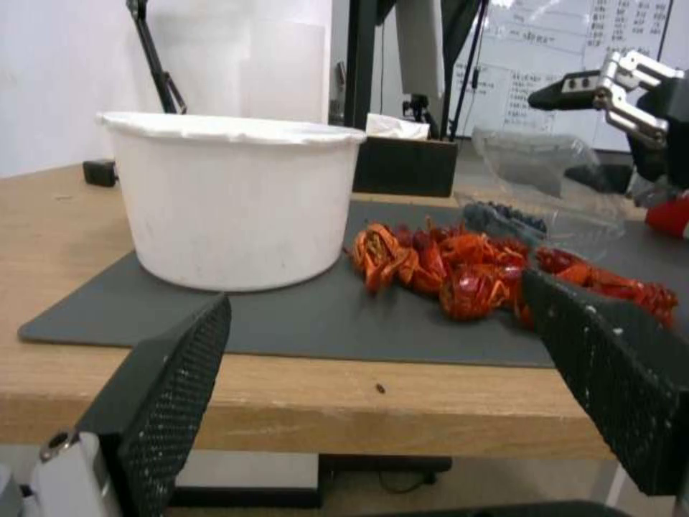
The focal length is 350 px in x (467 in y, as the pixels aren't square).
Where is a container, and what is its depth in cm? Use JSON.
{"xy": [237, 202], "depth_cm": 24.0}
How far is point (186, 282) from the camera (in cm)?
27.0
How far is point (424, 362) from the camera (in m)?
0.218
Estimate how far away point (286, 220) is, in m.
0.258
